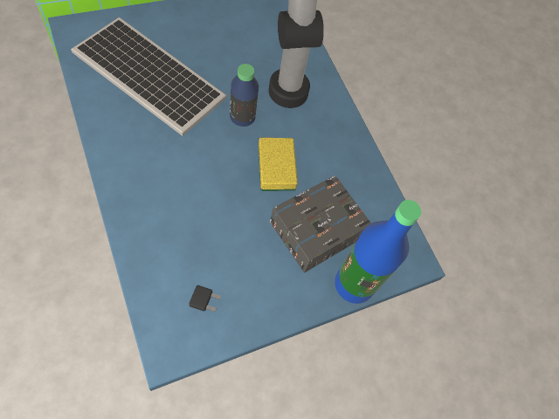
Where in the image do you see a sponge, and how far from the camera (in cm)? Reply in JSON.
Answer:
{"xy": [277, 164], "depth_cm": 98.3}

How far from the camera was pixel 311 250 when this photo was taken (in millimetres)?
875

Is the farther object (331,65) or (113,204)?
(331,65)

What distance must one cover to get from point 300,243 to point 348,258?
9.9 cm

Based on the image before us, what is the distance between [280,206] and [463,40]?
1934 millimetres

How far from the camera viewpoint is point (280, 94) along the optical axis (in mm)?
1053

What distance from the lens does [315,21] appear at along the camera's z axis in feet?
2.99

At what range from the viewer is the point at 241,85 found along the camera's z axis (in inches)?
37.43

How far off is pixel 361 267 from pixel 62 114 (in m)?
1.60

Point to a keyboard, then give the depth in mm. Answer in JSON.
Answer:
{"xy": [149, 75], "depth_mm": 1063}

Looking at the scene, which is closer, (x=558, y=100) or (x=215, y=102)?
(x=215, y=102)

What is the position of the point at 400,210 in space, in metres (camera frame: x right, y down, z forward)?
(0.157, 0.002, 0.653)

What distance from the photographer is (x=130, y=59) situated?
107.1 cm

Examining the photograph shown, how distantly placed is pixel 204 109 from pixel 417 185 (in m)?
1.21

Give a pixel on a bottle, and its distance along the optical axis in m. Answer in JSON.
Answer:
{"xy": [376, 255], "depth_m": 0.731}

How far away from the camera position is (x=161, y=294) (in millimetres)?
878

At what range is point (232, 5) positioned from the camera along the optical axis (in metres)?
1.20

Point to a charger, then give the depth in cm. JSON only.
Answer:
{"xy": [203, 298], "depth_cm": 86.7}

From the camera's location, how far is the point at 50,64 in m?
2.08

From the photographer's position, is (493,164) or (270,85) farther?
(493,164)

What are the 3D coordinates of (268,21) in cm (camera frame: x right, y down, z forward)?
(-2.5, -43.6, 118.8)
